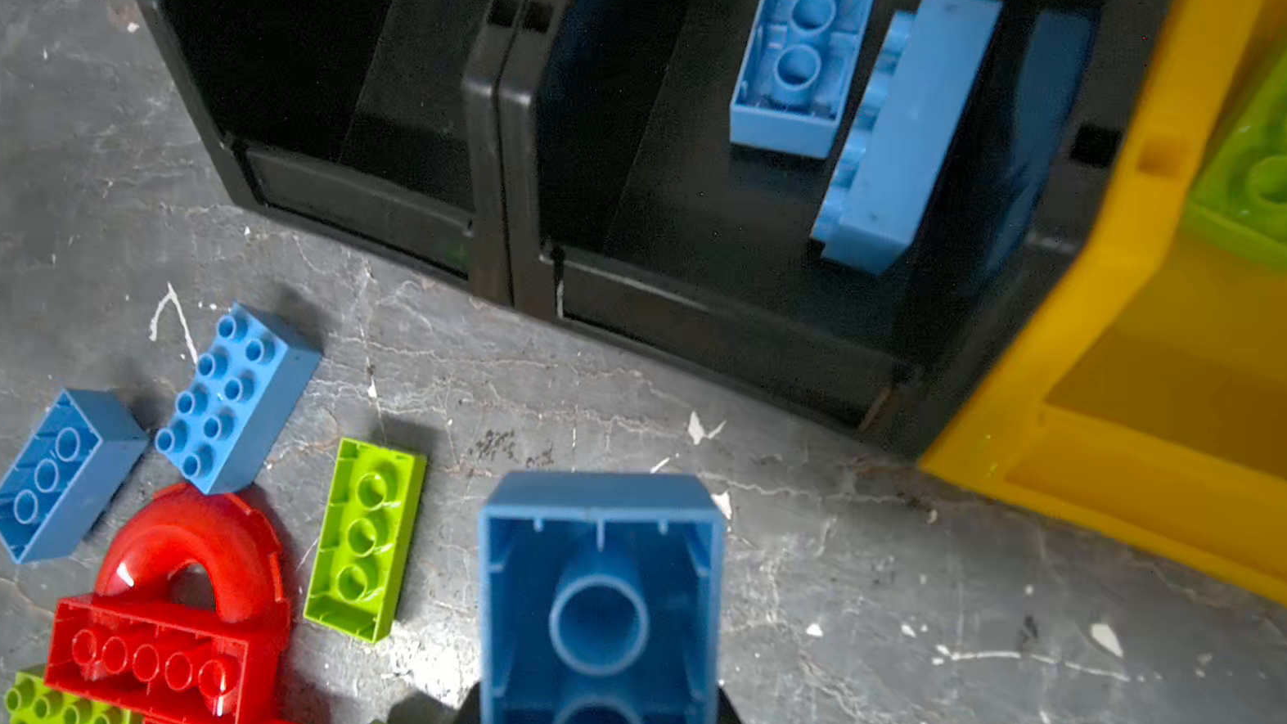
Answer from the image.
The distance from the camera to the lime brick at <376, 484> is 208 mm.
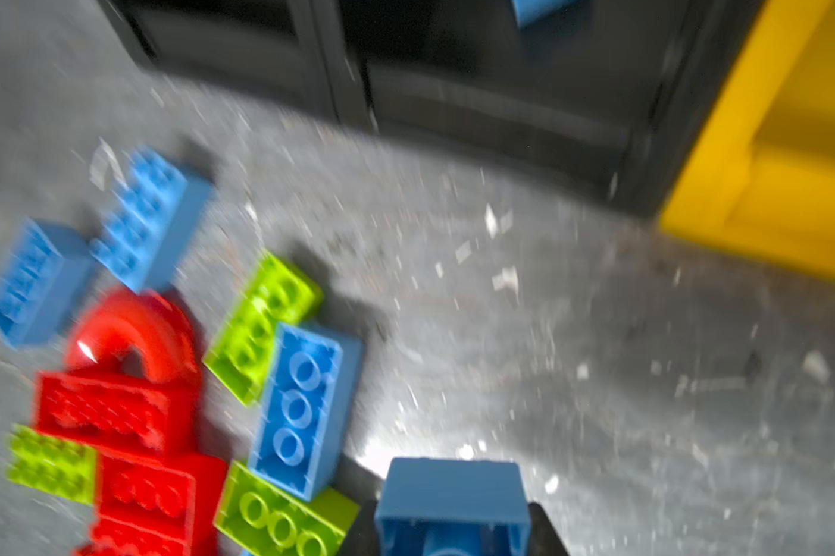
The distance from the camera to the lime brick at <283, 295> is 192 mm.
